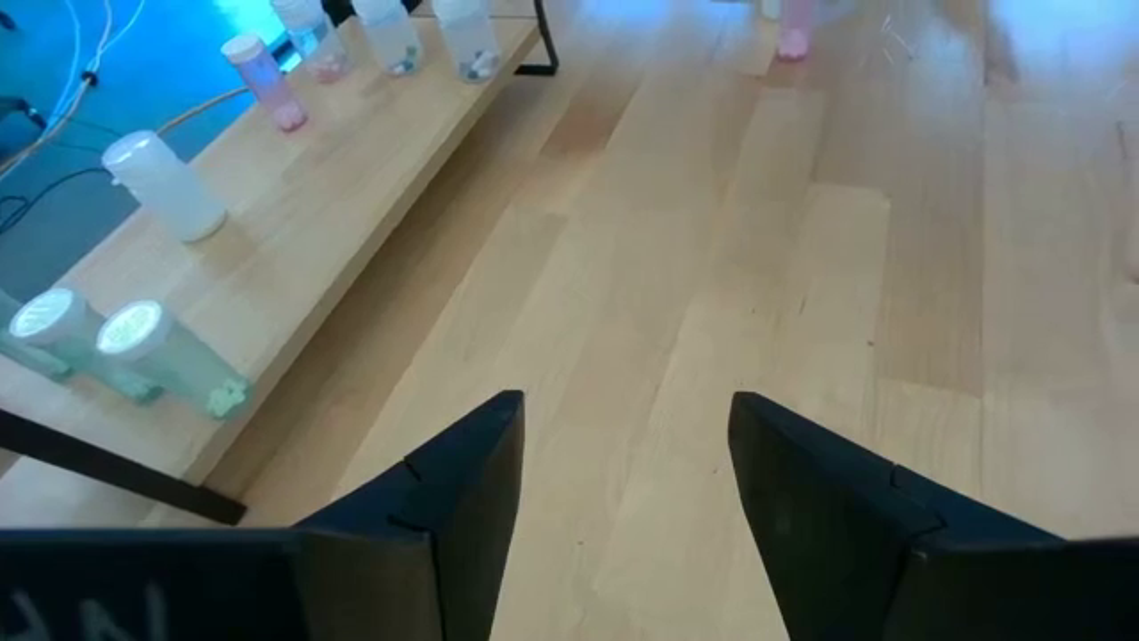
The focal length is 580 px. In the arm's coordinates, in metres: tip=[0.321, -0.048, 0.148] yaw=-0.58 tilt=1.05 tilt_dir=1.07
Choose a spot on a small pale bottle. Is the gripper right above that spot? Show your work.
Small pale bottle: pixel (145, 340)
Where the gripper would land: (652, 625)
Offset right in the image ≈ -0.192 m
Offset up in the image ≈ 0.085 m
Image right, in the arm's axes = (cos(yaw), sin(yaw)) = (cos(-0.58), sin(-0.58)) = (0.836, -0.548)
Image up, in the arm's axes = (-sin(yaw), cos(yaw)) = (0.548, 0.836)
Move = offset right × image right + offset up × image up = -0.192 × (0.836, -0.548) + 0.085 × (0.548, 0.836) = (-0.114, 0.176) m
New position = tip + move = (0.321, -0.048) + (-0.114, 0.176) = (0.207, 0.128) m
Length of the move = √((-0.114)² + 0.176²) = 0.210 m
Lined up (within 0.02 m)? 0.210 ≥ 0.02, so no
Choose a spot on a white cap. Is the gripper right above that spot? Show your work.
White cap: pixel (48, 319)
Where the gripper would land: (652, 625)
Offset right in the image ≈ -0.248 m
Offset up in the image ≈ 0.103 m
Image right, in the arm's axes = (cos(yaw), sin(yaw)) = (cos(-0.58), sin(-0.58)) = (0.836, -0.548)
Image up, in the arm's axes = (-sin(yaw), cos(yaw)) = (0.548, 0.836)
Move = offset right × image right + offset up × image up = -0.248 × (0.836, -0.548) + 0.103 × (0.548, 0.836) = (-0.151, 0.222) m
New position = tip + move = (0.321, -0.048) + (-0.151, 0.222) = (0.170, 0.174) m
Length of the move = √((-0.151)² + 0.222²) = 0.268 m
Lined up (within 0.02 m)? 0.268 ≥ 0.02, so no
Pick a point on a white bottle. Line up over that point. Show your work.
White bottle: pixel (145, 166)
Where the gripper would land: (652, 625)
Offset right in the image ≈ -0.268 m
Offset up in the image ≈ 0.223 m
Image right, in the arm's axes = (cos(yaw), sin(yaw)) = (cos(-0.58), sin(-0.58)) = (0.836, -0.548)
Image up, in the arm's axes = (-sin(yaw), cos(yaw)) = (0.548, 0.836)
Move = offset right × image right + offset up × image up = -0.268 × (0.836, -0.548) + 0.223 × (0.548, 0.836) = (-0.102, 0.333) m
New position = tip + move = (0.321, -0.048) + (-0.102, 0.333) = (0.219, 0.285) m
Length of the move = √((-0.102)² + 0.333²) = 0.348 m
Lined up to begin with (within 0.02 m)? 0.348 ≥ 0.02, so no
